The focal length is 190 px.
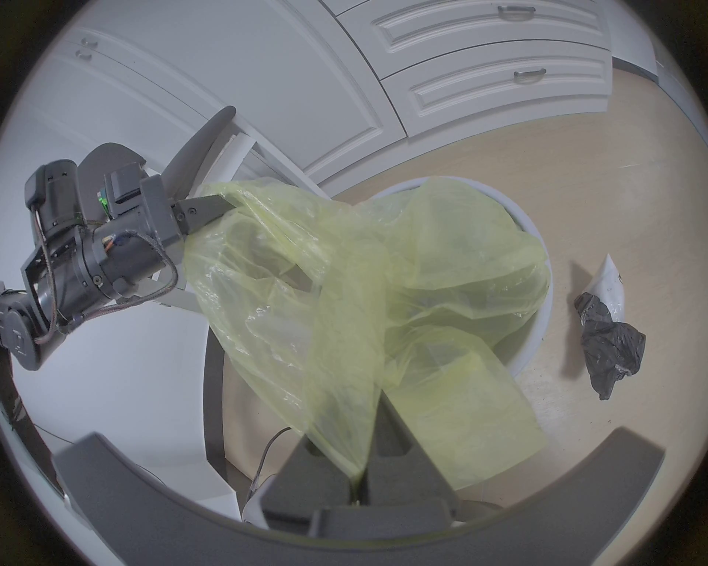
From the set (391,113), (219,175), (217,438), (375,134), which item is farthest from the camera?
(217,438)

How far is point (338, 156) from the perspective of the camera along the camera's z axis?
511 millimetres

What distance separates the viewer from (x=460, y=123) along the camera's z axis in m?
0.40

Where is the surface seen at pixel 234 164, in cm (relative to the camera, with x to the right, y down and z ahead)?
(-20.9, -20.8, 26.7)

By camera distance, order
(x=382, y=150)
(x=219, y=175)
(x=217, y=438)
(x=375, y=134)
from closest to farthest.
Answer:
(x=219, y=175)
(x=375, y=134)
(x=382, y=150)
(x=217, y=438)

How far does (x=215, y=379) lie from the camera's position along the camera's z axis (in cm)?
70.4

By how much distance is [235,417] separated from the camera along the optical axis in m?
0.61

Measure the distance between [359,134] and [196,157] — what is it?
1.387 feet

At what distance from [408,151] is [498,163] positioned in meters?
0.26

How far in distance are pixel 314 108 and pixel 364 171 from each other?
0.836ft

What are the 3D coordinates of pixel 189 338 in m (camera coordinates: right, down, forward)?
(-0.731, 0.242, 0.667)

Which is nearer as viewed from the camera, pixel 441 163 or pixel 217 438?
pixel 441 163

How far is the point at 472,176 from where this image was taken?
0.40 meters

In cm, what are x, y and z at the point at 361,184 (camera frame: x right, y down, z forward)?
(2.8, -34.4, 61.5)

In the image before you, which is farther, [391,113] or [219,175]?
[391,113]

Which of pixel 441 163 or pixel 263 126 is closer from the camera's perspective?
pixel 263 126

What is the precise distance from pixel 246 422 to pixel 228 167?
813 mm

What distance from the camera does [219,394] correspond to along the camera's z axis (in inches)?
27.32

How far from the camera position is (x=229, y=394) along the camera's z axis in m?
0.68

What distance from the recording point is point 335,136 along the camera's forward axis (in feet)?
1.48

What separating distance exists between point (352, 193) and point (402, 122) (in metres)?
0.28

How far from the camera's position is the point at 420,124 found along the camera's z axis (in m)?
0.41

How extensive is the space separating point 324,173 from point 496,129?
56.3 centimetres
